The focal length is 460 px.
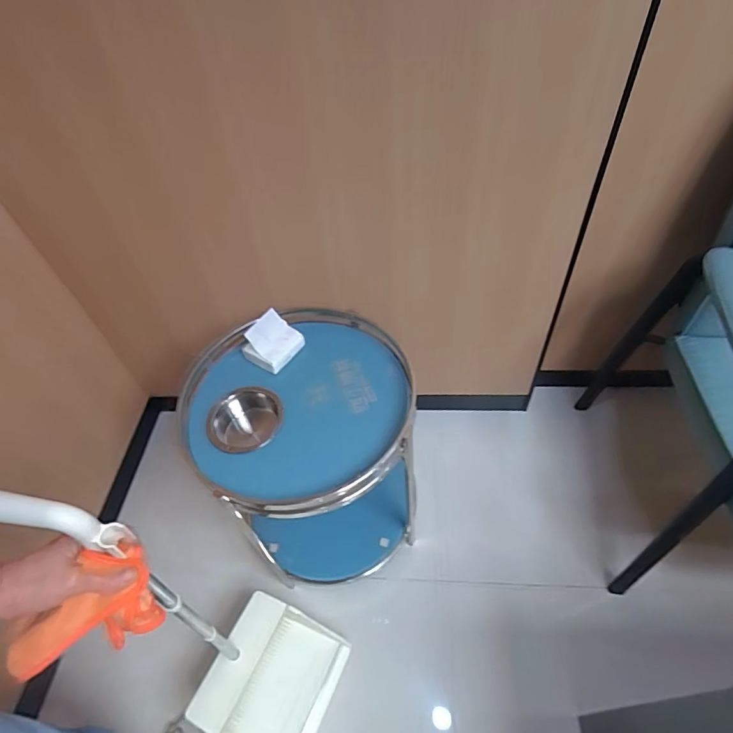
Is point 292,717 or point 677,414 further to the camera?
point 677,414

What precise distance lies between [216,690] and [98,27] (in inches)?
47.99

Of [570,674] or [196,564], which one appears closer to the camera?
[570,674]

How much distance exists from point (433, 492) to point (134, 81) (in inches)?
46.46

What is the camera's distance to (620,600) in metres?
1.102

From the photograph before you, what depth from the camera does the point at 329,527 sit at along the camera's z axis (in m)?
1.208

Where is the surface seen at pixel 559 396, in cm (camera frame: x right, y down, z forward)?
(60.5, 9.3, 145.6)

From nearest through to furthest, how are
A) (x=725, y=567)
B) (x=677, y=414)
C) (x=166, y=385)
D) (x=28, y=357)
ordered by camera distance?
(x=28, y=357) < (x=725, y=567) < (x=677, y=414) < (x=166, y=385)

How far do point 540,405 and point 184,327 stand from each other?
110.6 centimetres

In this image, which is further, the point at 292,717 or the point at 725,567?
the point at 725,567

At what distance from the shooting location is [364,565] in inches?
44.24

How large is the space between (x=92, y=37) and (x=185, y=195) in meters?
0.320

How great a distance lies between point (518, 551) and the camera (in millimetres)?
1227

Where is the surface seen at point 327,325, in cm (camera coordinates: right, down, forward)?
(-8.5, -9.1, 102.4)

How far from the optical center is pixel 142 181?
3.298 feet

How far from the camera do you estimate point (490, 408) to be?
4.754ft

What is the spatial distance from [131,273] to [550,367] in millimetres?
1220

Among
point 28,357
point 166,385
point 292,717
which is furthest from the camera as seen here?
point 166,385

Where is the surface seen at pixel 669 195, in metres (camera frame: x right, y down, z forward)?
(0.689, -0.390, 1.056)

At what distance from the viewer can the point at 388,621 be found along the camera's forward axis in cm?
114.7

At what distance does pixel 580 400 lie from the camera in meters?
1.422

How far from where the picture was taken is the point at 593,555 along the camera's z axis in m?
1.189

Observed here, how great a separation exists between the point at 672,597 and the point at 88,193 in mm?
1630
